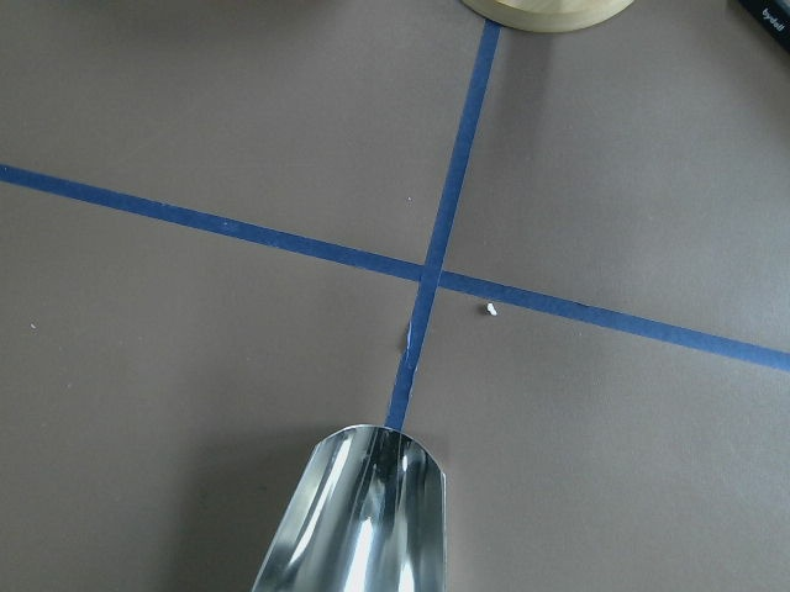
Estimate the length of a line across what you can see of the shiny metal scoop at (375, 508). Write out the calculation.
Actual size ≈ 8.2 cm
Edge pixels: (288, 508), (443, 508)
Apparent size = 443 - 288 = 155 px
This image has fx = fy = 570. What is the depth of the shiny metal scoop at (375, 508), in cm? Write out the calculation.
Depth = focal length · actual size / apparent size = 570 · 8.2 / 155 = 30.2 cm
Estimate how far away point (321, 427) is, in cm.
32.1
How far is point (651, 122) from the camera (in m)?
0.336
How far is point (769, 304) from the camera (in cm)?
32.5
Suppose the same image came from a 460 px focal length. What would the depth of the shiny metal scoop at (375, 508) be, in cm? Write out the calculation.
Depth = focal length · actual size / apparent size = 460 · 8.2 / 155 = 24.3 cm
